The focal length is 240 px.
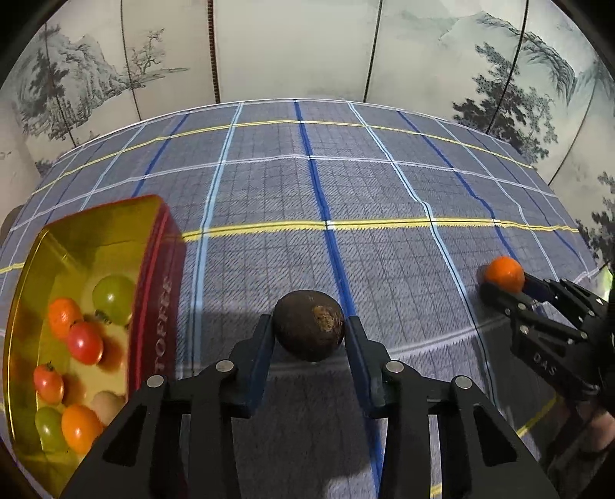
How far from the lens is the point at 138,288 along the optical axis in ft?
0.324

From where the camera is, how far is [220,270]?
0.165 m

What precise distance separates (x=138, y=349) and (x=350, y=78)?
83.8 centimetres

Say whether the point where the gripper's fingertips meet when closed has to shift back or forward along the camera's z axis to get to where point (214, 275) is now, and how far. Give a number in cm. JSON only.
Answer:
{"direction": "forward", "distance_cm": 3.2}

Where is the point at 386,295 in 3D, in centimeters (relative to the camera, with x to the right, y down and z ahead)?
(5.6, 2.5, 16.1)

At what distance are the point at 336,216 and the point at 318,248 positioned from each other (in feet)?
0.128

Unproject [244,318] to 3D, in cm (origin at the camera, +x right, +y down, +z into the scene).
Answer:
(-4.1, 3.8, 14.6)

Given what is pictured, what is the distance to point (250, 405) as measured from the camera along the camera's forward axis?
63 mm

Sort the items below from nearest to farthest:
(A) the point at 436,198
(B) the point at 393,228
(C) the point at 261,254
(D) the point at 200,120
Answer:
1. (C) the point at 261,254
2. (B) the point at 393,228
3. (A) the point at 436,198
4. (D) the point at 200,120

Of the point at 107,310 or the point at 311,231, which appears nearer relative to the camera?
the point at 107,310

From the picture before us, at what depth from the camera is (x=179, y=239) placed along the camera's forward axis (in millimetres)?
159

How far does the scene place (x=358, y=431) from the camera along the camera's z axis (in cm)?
10.8

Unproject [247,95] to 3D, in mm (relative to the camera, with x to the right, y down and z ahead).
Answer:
(-195, -536, 611)

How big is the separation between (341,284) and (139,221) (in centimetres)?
16.8

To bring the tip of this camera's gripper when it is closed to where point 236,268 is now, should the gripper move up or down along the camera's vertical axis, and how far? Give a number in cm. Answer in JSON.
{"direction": "up", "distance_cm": 2.9}

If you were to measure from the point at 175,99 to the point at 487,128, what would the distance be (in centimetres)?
116.6

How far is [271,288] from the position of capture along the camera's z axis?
0.524 feet

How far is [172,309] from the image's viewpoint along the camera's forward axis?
0.135m

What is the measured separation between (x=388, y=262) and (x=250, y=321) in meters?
0.111

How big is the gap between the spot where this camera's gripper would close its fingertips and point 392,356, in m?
0.061

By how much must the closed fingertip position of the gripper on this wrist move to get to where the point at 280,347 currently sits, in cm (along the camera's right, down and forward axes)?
(-1.7, 1.9, 0.7)

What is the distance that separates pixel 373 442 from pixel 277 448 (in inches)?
2.18

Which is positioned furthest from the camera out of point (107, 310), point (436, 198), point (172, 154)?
point (172, 154)

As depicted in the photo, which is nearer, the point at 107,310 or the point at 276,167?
the point at 107,310

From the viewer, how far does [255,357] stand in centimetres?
8.1

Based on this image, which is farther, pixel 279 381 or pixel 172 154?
pixel 172 154

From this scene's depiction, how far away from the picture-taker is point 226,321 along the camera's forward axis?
14.4 centimetres
